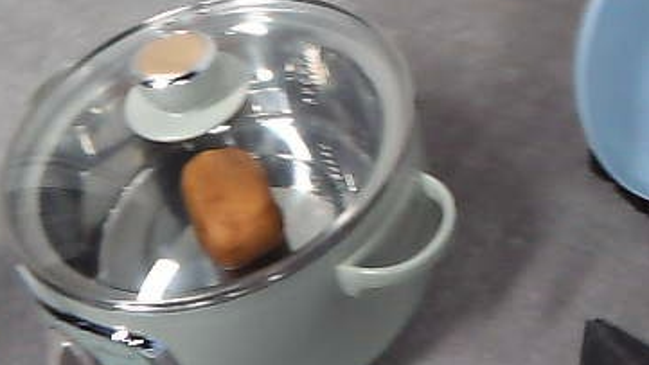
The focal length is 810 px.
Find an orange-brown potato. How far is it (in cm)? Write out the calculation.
Location: (225, 191)
Endpoints: (193, 220), (270, 191)
Size in the image = √((270 − 193)² + (220 − 191)²) = 82 px
Actual size ≈ 4.9 cm
Distance = focal length × actual size ÷ size in the image = 810 × 4.9 ÷ 82 = 48.4 cm
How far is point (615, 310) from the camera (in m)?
0.474
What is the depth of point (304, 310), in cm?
39.6
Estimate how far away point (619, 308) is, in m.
0.475
